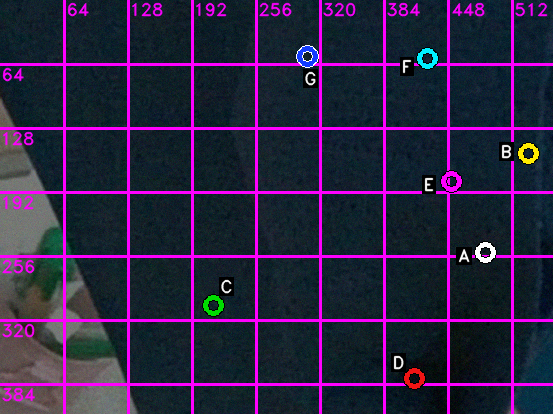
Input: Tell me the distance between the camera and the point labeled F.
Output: 7.4 centimetres
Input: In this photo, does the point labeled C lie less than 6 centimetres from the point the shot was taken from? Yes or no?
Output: no
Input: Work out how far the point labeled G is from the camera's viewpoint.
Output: 8.3 centimetres
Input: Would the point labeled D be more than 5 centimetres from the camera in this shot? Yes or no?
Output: yes
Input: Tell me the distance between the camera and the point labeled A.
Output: 7.3 centimetres
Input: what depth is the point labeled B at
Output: 6.9 centimetres
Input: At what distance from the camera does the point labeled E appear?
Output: 7.3 centimetres
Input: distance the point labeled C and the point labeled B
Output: 7.1 centimetres
